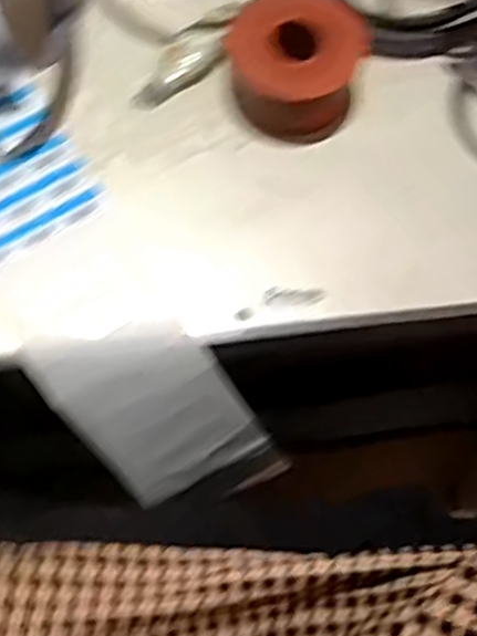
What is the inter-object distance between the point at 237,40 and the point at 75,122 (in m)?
0.135

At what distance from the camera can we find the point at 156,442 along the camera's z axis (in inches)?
22.17

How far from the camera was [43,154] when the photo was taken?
0.575 m

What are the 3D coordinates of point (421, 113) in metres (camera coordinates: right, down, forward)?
(0.136, -0.155, 0.604)

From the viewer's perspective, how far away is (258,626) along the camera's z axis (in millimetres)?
439

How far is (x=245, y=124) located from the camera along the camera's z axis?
1.950ft

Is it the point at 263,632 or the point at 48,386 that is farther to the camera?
the point at 48,386

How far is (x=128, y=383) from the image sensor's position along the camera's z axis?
1.755 ft

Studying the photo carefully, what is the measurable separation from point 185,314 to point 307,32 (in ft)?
0.733

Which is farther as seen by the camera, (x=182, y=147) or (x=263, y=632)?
(x=182, y=147)

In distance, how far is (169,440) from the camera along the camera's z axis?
1.856ft

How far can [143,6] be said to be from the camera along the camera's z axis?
2.045 ft

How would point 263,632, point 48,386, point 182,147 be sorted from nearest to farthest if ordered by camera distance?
point 263,632 < point 48,386 < point 182,147

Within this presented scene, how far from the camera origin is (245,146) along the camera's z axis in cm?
57.8

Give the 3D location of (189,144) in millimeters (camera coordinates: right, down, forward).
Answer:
(-38, -131, 579)

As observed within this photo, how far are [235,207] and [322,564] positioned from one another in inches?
10.08

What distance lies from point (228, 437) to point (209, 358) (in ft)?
0.252

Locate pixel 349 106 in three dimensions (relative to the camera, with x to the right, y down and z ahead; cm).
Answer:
(8.2, -16.2, 60.5)

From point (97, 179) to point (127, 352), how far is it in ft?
0.448

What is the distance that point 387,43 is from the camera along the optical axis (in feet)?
2.072

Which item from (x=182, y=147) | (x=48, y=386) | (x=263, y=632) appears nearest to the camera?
(x=263, y=632)

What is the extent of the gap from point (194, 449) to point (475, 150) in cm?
30.7
